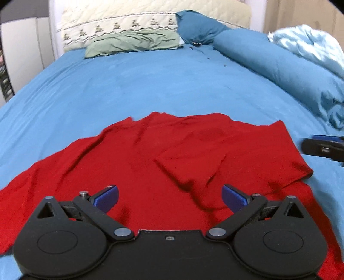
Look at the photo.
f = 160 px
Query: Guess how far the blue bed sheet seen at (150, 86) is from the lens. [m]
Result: The blue bed sheet seen at (150, 86) sits 0.452m from the camera.
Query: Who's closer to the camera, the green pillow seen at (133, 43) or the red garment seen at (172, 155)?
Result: Between the red garment seen at (172, 155) and the green pillow seen at (133, 43), the nearer to the camera turns out to be the red garment.
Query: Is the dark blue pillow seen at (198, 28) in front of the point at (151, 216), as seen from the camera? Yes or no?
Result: No.
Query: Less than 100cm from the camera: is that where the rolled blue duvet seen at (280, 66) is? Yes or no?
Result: Yes.
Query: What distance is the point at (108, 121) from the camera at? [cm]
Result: The distance between the lens and the point at (108, 121) is 31.6cm.
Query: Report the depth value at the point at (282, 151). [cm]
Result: The distance from the camera to the point at (282, 151) is 24.8cm.
